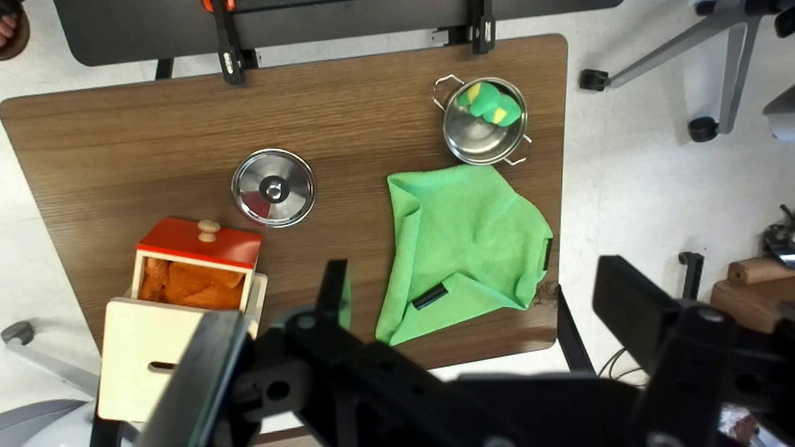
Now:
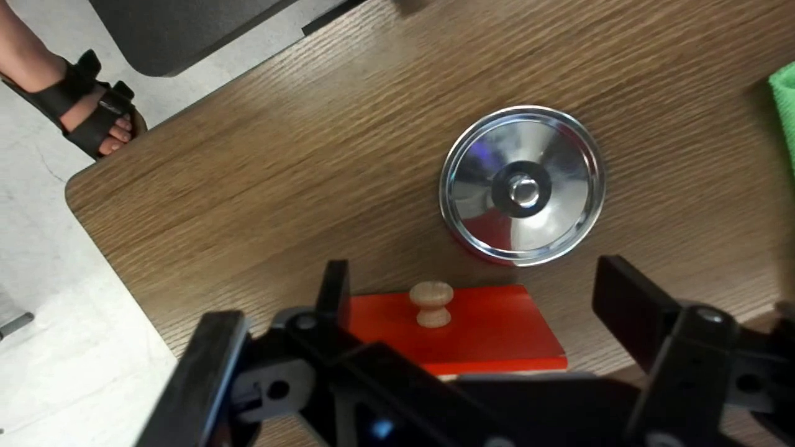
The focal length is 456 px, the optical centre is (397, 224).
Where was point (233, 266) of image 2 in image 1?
[101, 181]
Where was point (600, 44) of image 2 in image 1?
[326, 136]
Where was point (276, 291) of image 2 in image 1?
[124, 202]
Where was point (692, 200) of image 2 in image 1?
[352, 217]
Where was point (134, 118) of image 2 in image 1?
[20, 19]
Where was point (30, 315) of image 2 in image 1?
out of view
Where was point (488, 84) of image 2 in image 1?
[271, 135]
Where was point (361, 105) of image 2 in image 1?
[204, 122]
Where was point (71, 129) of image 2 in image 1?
out of view
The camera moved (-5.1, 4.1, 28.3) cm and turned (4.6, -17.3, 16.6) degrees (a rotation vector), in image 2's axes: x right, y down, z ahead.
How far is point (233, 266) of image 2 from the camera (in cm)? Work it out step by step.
Match in image 1: (101, 181)
Lens distortion: small
Corrected for the turn = (101, 181) rotated by (-4.6, 17.3, -16.6) degrees = (272, 278)
Parallax in x = 272 - 233 = 39 px
Pixels from centre = 272 - 397 = -125 px
Depth = (focal length × move right - pixels from centre × move ahead) / parallax = (456 × (-5.1) - (-125) × 28.3) / 39 = (-2325.6 - (-3537.5)) / 39 = 1211.9 / 39 = 31.1 cm
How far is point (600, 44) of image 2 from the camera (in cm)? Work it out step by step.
Match in image 1: (326, 136)
Lens distortion: small
Corrected for the turn = (326, 136) rotated by (-4.6, 17.3, -16.6) degrees = (446, 177)
Parallax in x = 446 - 600 = -154 px
Pixels from centre = 446 - 397 = 49 px
Depth = (focal length × move right - pixels from centre × move ahead) / parallax = (456 × (-5.1) - 49 × 28.3) / (-154) = (-2325.6 - 1386.7) / (-154) = -3712.3 / (-154) = 24.1 cm
